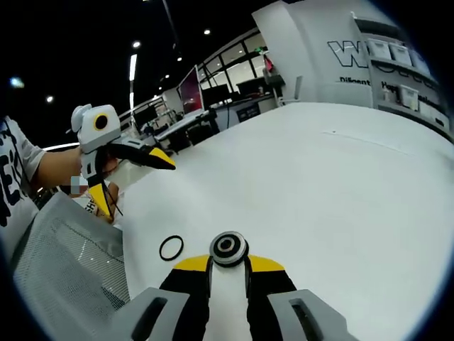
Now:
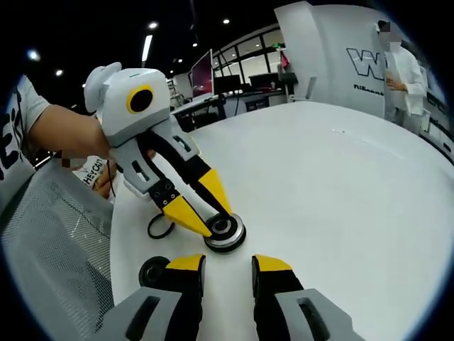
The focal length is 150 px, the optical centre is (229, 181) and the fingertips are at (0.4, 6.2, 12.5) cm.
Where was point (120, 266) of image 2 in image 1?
[138, 288]
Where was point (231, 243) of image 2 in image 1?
[235, 259]
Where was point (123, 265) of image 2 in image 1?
[140, 287]
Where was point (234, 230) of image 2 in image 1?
[237, 247]
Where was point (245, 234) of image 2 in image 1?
[248, 250]
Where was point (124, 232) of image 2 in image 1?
[137, 256]
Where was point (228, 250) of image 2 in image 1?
[233, 265]
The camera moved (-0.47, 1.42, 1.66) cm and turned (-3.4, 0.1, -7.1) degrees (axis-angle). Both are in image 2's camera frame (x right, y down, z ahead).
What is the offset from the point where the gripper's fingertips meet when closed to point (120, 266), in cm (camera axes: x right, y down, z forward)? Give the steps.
Same point in image 1: (138, 288)
Lens distortion: too large to triangulate
Estimated depth: about 13.1 cm
Right of the camera: about -13.8 cm
Down from the camera: about 10.8 cm
Offset = (right, down, depth) - fingertips = (-13.8, 10.8, 13.1) - (0.4, 6.2, 12.5) = (-14.2, 4.6, 0.6) cm
Between the fingers? no
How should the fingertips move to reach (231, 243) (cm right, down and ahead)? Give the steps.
Same point in image 1: (235, 259)
Lens distortion: small
With the camera's turn undone = (235, 259) rotated by (3.4, -0.1, 7.1) degrees = (226, 248)
Parallax in x = 226 - 231 = -5 px, too small to triangulate
Estimated depth: about 13.0 cm
Right of the camera: about 0.2 cm
Down from the camera: about 5.8 cm
Offset = (right, down, depth) - fingertips = (0.2, 5.8, 13.0) - (0.4, 6.2, 12.5) = (-0.2, -0.4, 0.5) cm
Between the fingers? yes
